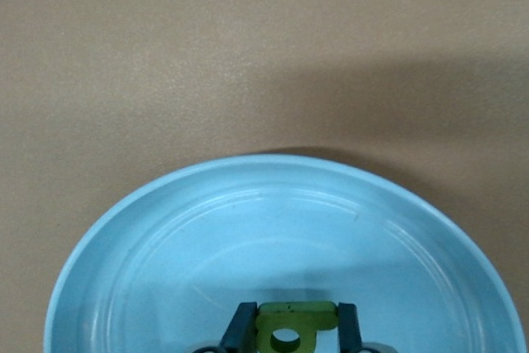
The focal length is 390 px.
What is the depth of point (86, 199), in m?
0.174
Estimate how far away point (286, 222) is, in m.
0.165
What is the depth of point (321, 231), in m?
0.166
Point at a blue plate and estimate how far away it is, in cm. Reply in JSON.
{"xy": [227, 232], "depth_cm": 16.8}
